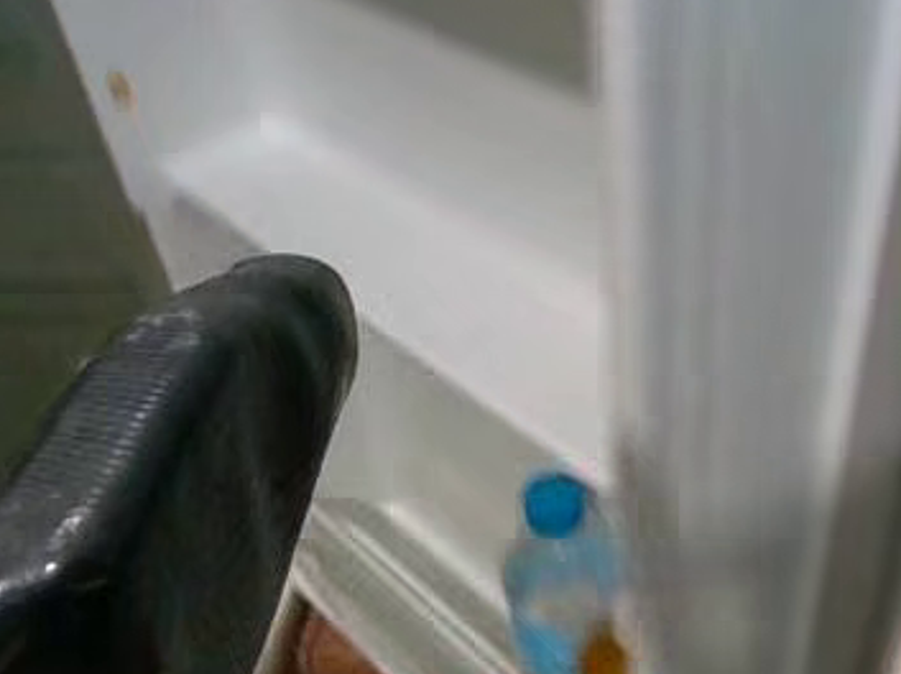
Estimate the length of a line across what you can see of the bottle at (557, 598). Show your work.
Real size ≈ 5.5 cm
Endpoints: (504, 585), (608, 612)
Apparent size = √((608 − 504)² + (612 − 585)²) = 107 px
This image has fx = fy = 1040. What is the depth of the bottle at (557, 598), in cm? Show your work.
Depth = focal length × real size ÷ apparent size = 1040 × 5.5 ÷ 107 = 53.5 cm
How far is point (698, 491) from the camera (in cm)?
30.7
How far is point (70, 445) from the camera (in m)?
0.065
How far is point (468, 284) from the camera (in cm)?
45.3
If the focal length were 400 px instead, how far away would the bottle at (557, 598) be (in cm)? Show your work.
Depth = focal length × real size ÷ apparent size = 400 × 5.5 ÷ 107 = 20.6 cm
